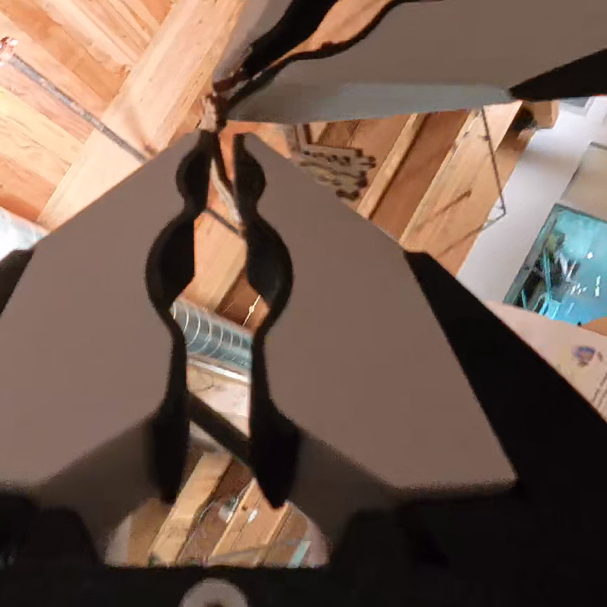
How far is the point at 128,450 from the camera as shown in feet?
0.230

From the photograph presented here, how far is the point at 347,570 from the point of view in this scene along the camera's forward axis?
0.197 feet

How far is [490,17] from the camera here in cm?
10.2

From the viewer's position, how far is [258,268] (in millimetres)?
106

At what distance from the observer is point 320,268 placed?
0.095 metres

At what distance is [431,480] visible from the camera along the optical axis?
7.1cm

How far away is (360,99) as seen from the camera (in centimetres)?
11.9
